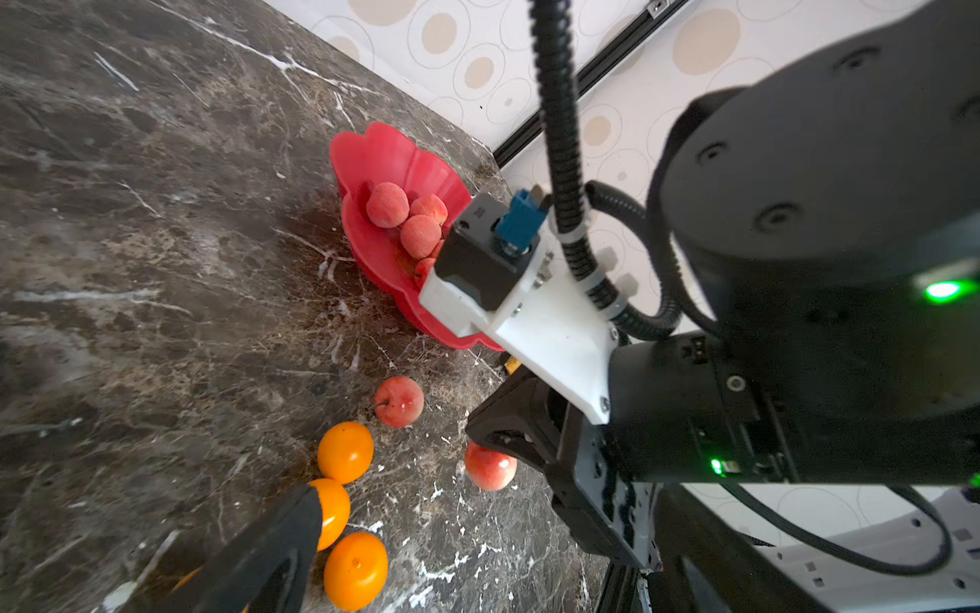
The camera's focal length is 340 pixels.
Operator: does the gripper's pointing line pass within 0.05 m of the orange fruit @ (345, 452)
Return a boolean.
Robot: False
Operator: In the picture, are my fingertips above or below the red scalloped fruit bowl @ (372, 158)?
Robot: Below
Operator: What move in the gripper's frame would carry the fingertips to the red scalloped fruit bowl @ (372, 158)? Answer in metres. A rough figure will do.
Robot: 0.11 left; 0.06 up; 0.31 forward
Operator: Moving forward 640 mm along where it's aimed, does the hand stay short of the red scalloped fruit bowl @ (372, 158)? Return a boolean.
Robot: False
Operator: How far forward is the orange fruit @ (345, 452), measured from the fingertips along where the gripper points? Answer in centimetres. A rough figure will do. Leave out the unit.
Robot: 8
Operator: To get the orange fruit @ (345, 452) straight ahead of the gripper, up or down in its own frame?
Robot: down
